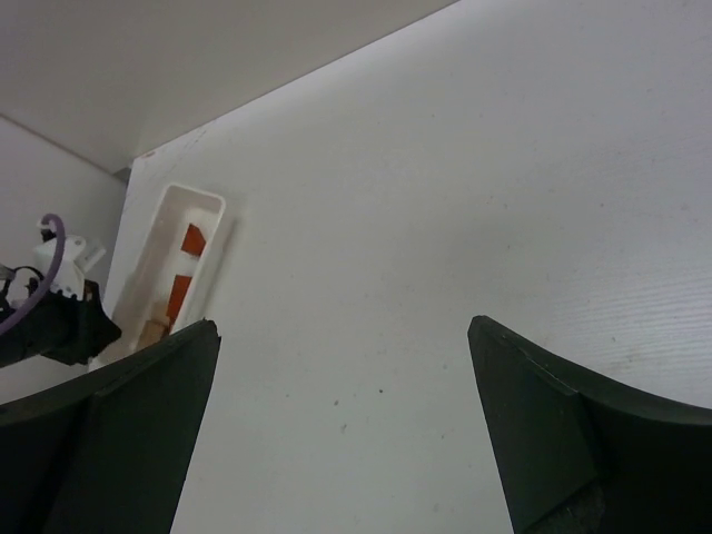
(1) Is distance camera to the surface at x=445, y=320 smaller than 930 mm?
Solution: Yes
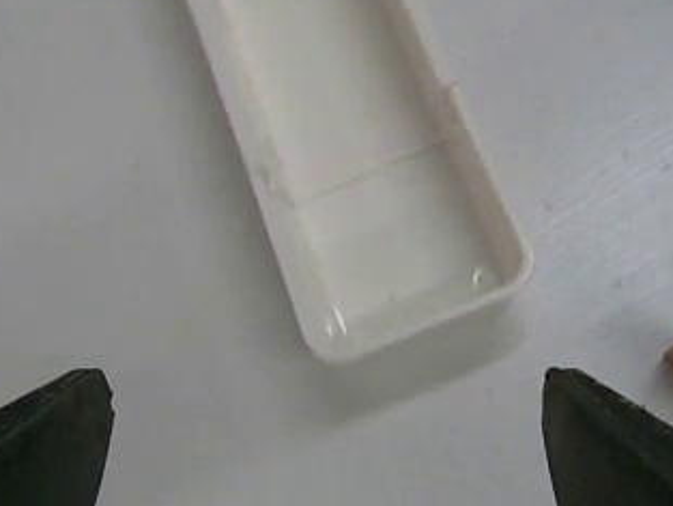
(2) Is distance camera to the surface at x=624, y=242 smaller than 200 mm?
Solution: No
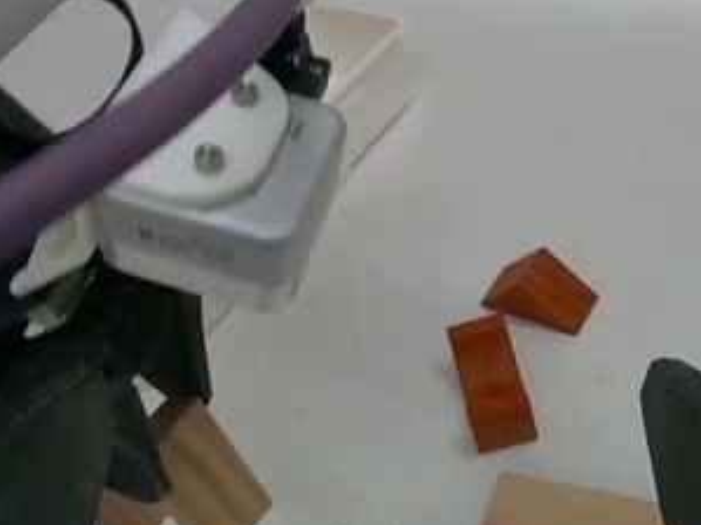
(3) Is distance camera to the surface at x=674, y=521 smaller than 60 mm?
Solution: No
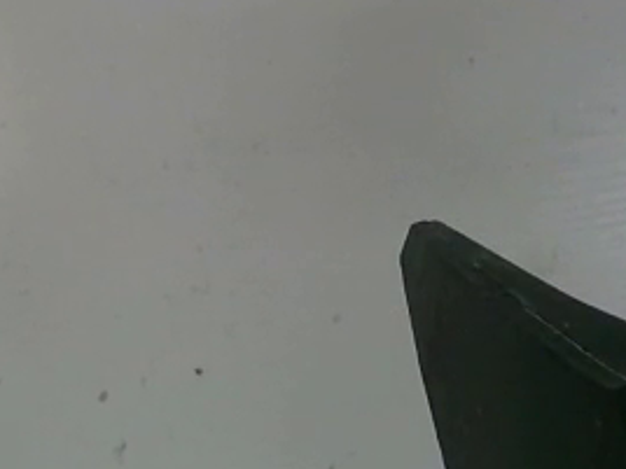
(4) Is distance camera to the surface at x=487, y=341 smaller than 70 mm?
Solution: No
